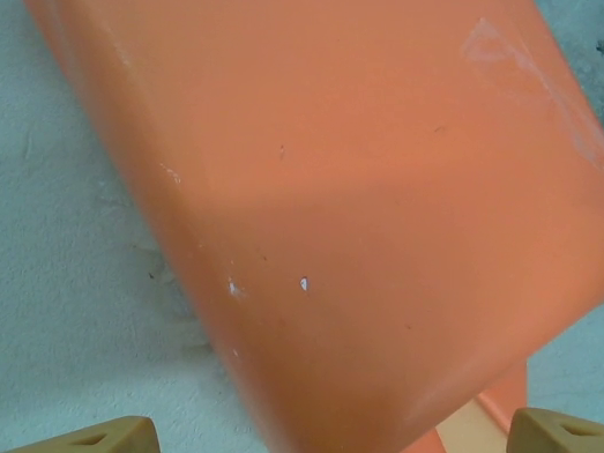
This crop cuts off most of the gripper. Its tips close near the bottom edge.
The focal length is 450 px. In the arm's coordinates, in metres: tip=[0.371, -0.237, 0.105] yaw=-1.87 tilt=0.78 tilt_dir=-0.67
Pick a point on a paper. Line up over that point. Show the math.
Paper: at (353, 201)
Going straight down, the gripper lands at: (306, 425)
Offset right in the picture ≈ 0.011 m
Offset up in the picture ≈ 0.057 m
Picture right, in the arm's axes = (cos(yaw), sin(yaw)) = (cos(-1.87), sin(-1.87)) = (-0.295, -0.956)
Picture up, in the arm's axes = (-sin(yaw), cos(yaw)) = (0.956, -0.295)
Move = offset right × picture right + offset up × picture up = 0.011 × (-0.295, -0.956) + 0.057 × (0.956, -0.295) = (0.051, -0.027) m
Goal = tip + move = (0.371, -0.237) + (0.051, -0.027) = (0.422, -0.264) m
Length of the move = √(0.051² + (-0.027)²) = 0.058 m
Already lined up (within 0.02 m)? 0.058 ≥ 0.02, so no
